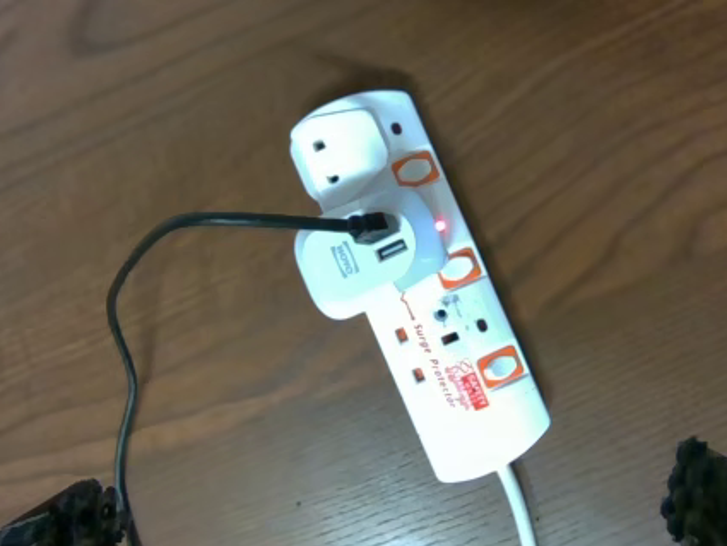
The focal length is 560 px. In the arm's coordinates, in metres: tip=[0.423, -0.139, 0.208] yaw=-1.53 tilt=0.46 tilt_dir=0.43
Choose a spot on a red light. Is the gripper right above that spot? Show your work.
Red light: pixel (440, 225)
Spot straight below the gripper: (441, 370)
Offset right in the image ≈ -0.001 m
Offset up in the image ≈ 0.074 m
Image right, in the arm's axes = (cos(yaw), sin(yaw)) = (cos(-1.53), sin(-1.53)) = (0.041, -0.999)
Image up, in the arm's axes = (-sin(yaw), cos(yaw)) = (0.999, 0.041)
Move = offset right × image right + offset up × image up = -0.001 × (0.041, -0.999) + 0.074 × (0.999, 0.041) = (0.074, 0.004) m
Target = tip + move = (0.423, -0.139) + (0.074, 0.004) = (0.497, -0.135) m
Distance to move = √(0.074² + 0.004²) = 0.074 m
Lined up (within 0.02 m)? 0.074 ≥ 0.02, so no
